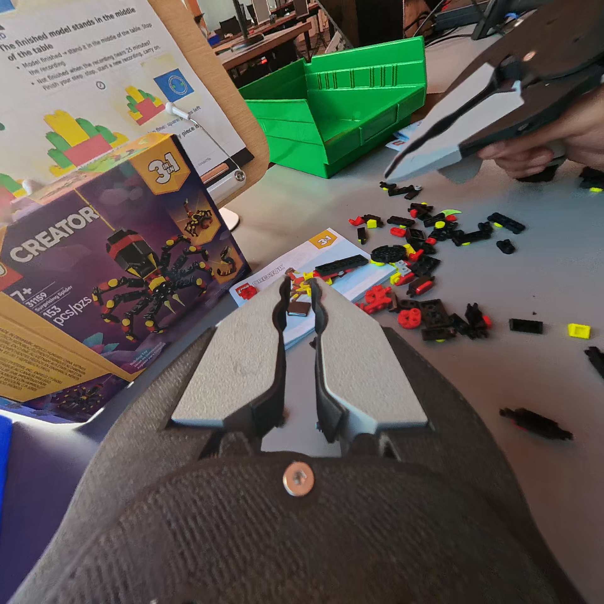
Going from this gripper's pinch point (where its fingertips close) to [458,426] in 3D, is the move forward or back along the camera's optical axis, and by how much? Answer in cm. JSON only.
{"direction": "back", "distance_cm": 8.9}

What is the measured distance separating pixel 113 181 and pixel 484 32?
2.523 feet

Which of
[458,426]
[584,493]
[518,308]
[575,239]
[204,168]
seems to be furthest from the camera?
[204,168]

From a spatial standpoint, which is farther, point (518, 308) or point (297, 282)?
point (297, 282)

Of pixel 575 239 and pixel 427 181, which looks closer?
pixel 575 239

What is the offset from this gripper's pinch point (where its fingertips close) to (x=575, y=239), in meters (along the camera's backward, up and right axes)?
(-0.050, 0.035, 0.219)

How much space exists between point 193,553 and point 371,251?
0.812 ft

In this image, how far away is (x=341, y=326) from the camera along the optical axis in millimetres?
95

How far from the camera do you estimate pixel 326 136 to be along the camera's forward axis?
0.490 metres

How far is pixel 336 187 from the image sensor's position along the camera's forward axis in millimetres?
356

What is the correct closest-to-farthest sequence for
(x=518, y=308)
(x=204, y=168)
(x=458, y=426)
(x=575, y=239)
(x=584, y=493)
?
(x=458, y=426)
(x=584, y=493)
(x=518, y=308)
(x=575, y=239)
(x=204, y=168)

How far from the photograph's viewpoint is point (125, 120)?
24.3cm

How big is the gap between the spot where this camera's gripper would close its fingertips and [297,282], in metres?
0.100

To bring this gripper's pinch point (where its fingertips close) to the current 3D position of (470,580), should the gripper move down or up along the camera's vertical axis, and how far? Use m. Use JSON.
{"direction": "down", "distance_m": 0.057}

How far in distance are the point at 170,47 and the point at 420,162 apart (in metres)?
0.280

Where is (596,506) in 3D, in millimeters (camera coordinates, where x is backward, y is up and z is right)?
(-113, -91, 131)

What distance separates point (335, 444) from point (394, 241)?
0.638 feet

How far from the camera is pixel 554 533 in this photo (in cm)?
11.2

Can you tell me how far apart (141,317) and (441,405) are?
0.226 m

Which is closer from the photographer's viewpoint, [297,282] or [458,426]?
[458,426]

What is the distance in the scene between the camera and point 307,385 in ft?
0.607

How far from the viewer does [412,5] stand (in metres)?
0.719

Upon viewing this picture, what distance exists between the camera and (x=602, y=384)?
0.459ft

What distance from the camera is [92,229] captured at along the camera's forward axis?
0.167 m

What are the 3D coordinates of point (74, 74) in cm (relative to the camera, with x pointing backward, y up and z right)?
(-22.3, 20.0, -20.0)

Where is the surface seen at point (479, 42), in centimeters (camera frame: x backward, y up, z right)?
(-51.8, 52.9, 36.3)

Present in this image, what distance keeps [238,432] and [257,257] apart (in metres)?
0.253
